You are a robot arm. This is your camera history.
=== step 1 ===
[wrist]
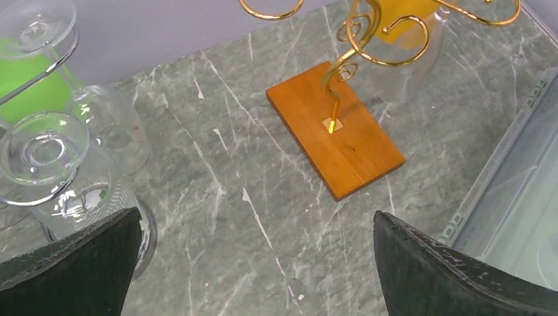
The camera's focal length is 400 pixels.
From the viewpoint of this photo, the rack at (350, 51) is 47.1 centimeters away.
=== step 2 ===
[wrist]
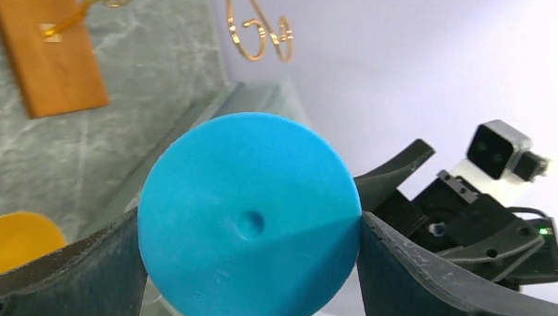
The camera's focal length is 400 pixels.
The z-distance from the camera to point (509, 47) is 74.2 centimeters.
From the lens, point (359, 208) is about 13.5 centimeters away.
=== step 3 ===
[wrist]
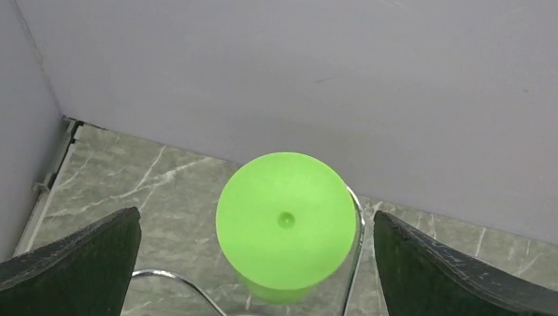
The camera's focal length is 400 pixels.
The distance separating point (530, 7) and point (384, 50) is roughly 11.4 centimeters.
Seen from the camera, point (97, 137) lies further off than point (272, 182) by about 33.8 centimeters.
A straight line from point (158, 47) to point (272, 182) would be 26.3 centimeters long.
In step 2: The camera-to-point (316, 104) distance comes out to 91.1 centimeters.
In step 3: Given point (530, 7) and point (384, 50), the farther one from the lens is point (384, 50).
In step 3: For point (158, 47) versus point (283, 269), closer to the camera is point (283, 269).
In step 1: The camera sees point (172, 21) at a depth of 64.6 centimeters.
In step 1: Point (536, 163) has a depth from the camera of 39.8 centimeters.
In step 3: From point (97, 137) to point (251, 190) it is 41.9 centimeters.
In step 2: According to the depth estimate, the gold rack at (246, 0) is 94.8 centimeters from the camera.
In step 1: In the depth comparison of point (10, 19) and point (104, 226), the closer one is point (104, 226).
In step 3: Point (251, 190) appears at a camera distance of 22.3 centimeters.
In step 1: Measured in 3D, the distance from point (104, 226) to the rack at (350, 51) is 40.4 centimeters.
